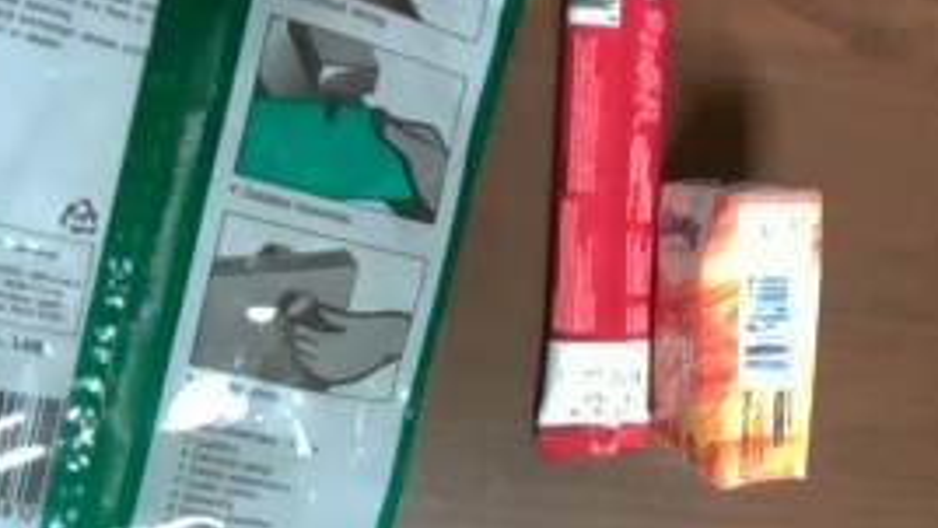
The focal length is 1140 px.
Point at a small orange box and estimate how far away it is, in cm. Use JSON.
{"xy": [740, 232], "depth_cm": 27.3}
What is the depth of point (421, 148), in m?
0.284
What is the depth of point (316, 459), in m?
0.291
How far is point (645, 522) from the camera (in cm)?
33.9
